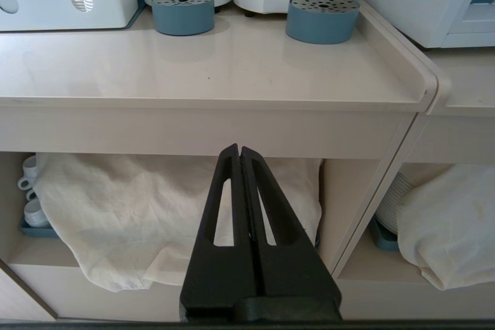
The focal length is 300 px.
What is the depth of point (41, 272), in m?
0.790
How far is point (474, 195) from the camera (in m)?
0.620
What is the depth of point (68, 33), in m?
0.576
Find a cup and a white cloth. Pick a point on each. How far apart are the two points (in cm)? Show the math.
Cup: pixel (35, 217), depth: about 78.2 cm
White cloth: pixel (123, 200), depth: about 71.2 cm
Difference across the image: about 25.6 cm
Depth difference = 78.2 - 71.2 = 7.0 cm
Distance = sqrt(difference across the image^2 + depth difference^2) = sqrt(25.6^2 + 7.0^2) = 26.5 cm
